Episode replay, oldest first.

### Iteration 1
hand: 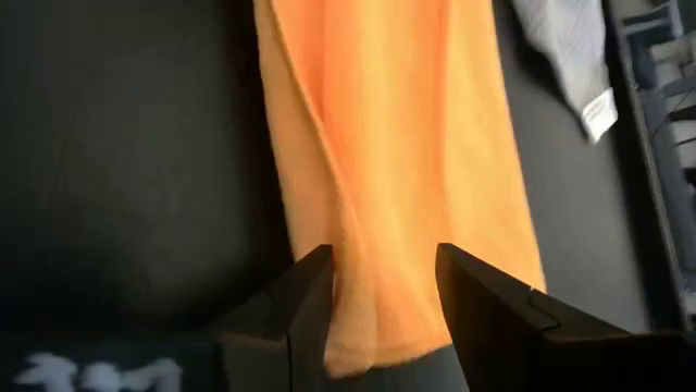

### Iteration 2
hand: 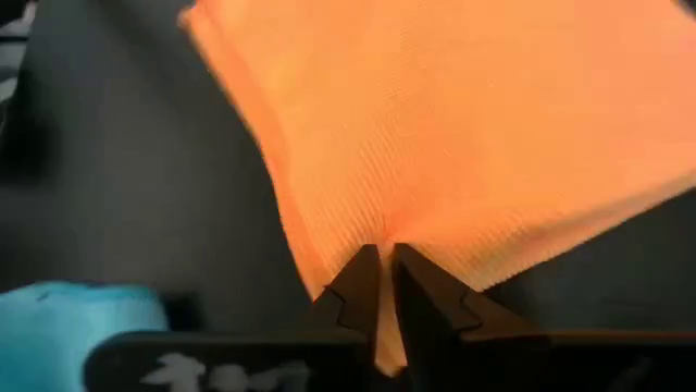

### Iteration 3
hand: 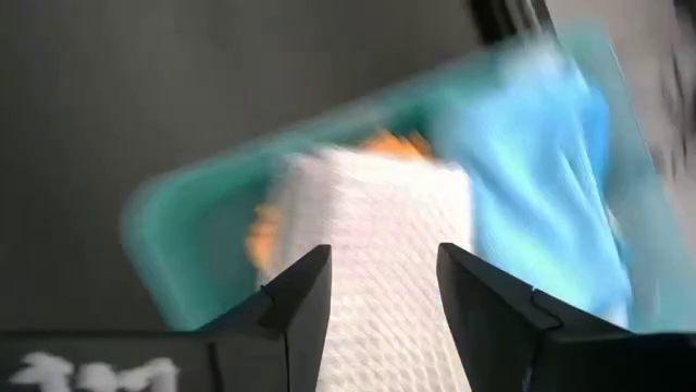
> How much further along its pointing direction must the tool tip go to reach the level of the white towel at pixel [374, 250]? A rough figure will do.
56 mm
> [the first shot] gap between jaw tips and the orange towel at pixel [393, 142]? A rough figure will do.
49 mm
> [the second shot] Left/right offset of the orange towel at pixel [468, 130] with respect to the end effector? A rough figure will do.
Right 31 mm
